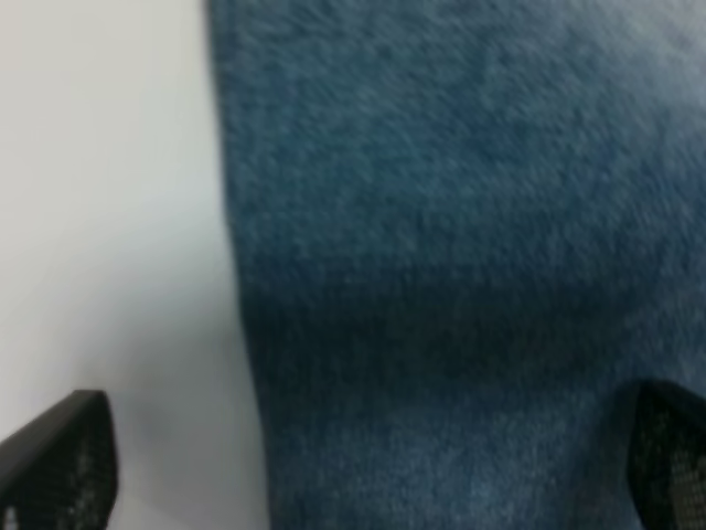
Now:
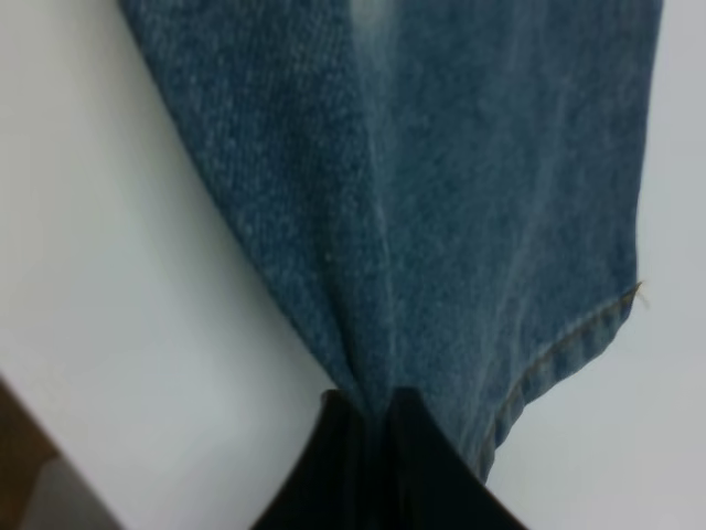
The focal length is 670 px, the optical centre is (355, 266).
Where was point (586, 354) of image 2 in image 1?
out of view
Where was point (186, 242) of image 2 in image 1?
[96, 333]
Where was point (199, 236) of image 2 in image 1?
[122, 332]
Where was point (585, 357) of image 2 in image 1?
out of view
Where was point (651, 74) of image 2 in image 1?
out of view
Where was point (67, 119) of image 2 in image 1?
out of view
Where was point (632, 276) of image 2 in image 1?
out of view
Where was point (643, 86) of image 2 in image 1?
out of view
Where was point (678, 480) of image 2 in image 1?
out of view
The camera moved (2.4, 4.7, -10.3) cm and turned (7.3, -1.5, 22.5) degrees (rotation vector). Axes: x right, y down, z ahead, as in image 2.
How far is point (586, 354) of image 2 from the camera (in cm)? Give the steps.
Match in image 1: out of view, so can't triangulate
Depth by eye ≈ 24.8 cm
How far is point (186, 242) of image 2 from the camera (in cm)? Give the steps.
Match in image 1: (96, 333)
Lens distortion: small
With the camera's turn undone = (96, 333) rotated by (-7.3, 1.5, -22.5) degrees = (171, 511)
Shift in y = 511 - 242 = 269 px
Pixels from centre = 511 - 266 = 245 px
Depth = (focal length * move down - pixels from centre * move ahead) / shift = (670 * 4.7 - 245 * (-10.3)) / 269 = (3149 - (-2523.5)) / 269 = 5672.5 / 269 = 21.1 cm
